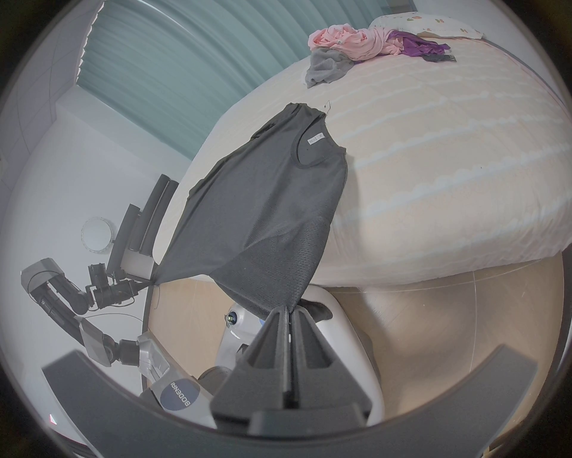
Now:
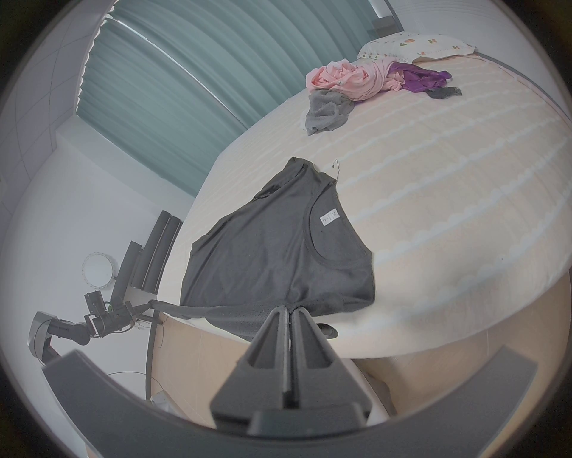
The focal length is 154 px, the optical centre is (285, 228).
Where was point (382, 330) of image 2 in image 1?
[359, 223]
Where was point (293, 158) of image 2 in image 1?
[290, 104]
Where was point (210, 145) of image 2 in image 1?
[212, 107]
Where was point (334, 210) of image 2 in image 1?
[321, 133]
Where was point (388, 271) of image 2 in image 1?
[365, 173]
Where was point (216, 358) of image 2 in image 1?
[207, 313]
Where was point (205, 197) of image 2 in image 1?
[204, 152]
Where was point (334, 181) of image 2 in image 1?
[324, 114]
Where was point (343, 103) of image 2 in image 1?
[343, 61]
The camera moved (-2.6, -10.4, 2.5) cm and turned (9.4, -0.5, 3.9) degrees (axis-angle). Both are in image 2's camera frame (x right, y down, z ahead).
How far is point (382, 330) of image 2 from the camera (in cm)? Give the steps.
Same point in image 1: (359, 223)
Lens distortion: too large to triangulate
Depth ≈ 14.4 cm
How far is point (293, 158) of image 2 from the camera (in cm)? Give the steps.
Same point in image 1: (290, 104)
Lens distortion: too large to triangulate
Depth ≈ 40.7 cm
